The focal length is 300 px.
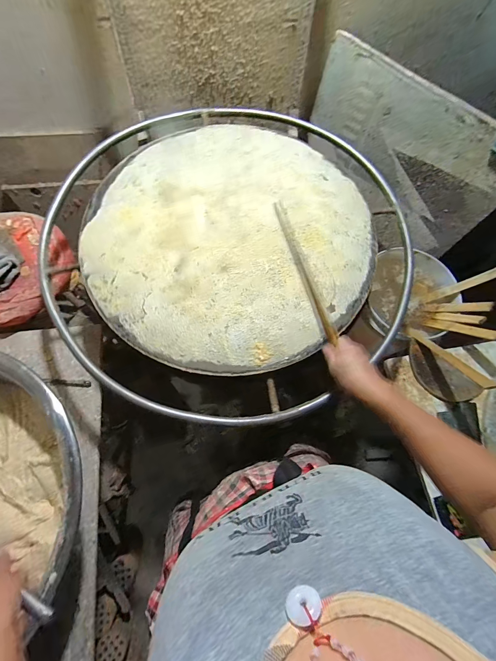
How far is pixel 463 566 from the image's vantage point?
0.204m

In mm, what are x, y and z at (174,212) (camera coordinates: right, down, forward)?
(-164, -264, 679)

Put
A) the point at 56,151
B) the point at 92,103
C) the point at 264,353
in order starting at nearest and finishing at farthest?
the point at 264,353
the point at 92,103
the point at 56,151

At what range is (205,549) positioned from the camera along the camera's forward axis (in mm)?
252

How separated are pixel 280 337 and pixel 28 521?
2.018ft

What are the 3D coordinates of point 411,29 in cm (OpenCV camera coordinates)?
(44.1, -81.4, 82.0)

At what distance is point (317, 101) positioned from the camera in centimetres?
92.3

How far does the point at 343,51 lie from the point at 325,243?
56.5 centimetres

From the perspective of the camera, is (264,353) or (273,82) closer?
(264,353)

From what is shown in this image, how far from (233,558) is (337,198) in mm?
719

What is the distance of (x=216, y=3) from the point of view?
715 millimetres

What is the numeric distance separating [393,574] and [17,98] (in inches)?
50.61

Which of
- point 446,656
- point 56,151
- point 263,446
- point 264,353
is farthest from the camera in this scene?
point 263,446

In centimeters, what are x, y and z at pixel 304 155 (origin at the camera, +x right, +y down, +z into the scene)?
(14.1, -43.5, 75.4)

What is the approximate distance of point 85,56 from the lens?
2.521 feet

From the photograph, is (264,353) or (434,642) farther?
(264,353)

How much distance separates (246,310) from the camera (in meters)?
0.609

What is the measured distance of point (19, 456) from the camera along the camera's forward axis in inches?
25.07

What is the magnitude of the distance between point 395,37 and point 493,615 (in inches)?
46.96

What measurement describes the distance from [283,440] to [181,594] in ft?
3.618

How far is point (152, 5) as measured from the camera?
700mm

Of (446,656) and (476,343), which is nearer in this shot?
(446,656)

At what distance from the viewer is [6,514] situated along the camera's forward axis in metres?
0.605
